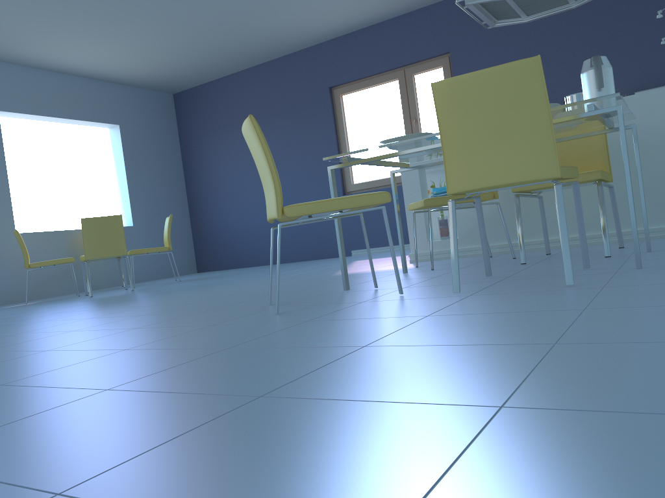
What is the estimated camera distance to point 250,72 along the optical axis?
23.7 feet

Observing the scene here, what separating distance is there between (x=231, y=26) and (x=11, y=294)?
3505 mm

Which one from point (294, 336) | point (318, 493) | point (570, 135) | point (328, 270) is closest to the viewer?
point (318, 493)

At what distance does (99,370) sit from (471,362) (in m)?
0.88

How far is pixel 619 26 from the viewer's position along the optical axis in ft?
16.7

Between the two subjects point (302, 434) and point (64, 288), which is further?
point (64, 288)

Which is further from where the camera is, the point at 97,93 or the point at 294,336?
the point at 97,93

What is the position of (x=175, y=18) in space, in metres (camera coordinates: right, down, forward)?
(-1.49, -2.19, 5.46)

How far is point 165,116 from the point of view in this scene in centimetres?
781

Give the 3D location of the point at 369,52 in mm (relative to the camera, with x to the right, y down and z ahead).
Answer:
(405, -2177, 6360)

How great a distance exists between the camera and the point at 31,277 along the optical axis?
6004 millimetres

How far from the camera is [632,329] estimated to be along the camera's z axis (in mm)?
1058

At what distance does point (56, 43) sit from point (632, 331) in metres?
6.07

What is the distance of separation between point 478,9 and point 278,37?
10.2ft

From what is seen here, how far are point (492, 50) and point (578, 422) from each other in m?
5.62

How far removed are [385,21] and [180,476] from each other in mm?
6269

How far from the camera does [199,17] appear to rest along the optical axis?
5.52m

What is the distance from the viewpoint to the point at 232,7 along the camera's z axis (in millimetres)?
5384

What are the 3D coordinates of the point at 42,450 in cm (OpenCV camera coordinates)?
(-40, 28, 79)

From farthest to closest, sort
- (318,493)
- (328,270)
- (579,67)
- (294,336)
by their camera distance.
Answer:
(579,67), (328,270), (294,336), (318,493)

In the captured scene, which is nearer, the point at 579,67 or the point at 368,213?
the point at 579,67

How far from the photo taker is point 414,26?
6066 millimetres

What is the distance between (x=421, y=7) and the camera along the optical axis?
600 cm
